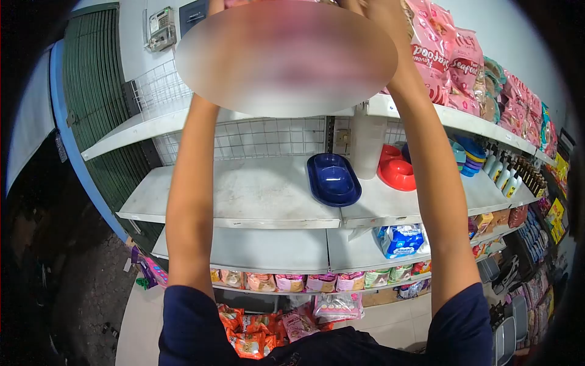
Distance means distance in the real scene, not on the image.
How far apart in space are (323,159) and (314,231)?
1.058ft

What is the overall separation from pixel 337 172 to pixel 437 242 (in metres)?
0.39

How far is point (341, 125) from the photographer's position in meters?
0.74

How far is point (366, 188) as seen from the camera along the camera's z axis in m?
0.56

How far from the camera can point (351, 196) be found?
516mm

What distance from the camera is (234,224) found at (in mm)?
471

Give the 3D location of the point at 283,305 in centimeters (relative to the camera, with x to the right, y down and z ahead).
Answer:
(-8.6, 84.1, 121.2)

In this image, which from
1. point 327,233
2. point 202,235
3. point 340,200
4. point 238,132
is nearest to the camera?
point 202,235

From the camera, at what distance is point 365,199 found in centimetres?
51.7

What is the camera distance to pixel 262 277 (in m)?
0.81

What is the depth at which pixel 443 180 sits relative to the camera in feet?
0.54

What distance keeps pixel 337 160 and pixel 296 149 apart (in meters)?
0.24

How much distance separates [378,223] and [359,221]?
0.05 meters

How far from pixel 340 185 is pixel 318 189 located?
67 millimetres

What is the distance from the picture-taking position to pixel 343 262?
2.243ft

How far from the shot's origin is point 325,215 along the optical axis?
0.49 m

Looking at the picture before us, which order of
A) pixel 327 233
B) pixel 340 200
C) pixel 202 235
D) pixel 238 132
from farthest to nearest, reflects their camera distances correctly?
pixel 327 233 > pixel 238 132 > pixel 340 200 > pixel 202 235

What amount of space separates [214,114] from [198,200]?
10.1 centimetres

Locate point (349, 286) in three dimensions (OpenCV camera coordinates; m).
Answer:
(0.266, 0.459, 0.808)

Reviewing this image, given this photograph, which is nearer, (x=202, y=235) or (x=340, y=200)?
(x=202, y=235)

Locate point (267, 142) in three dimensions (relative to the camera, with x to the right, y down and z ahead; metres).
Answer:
(-0.115, -0.206, 0.748)

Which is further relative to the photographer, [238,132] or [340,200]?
[238,132]
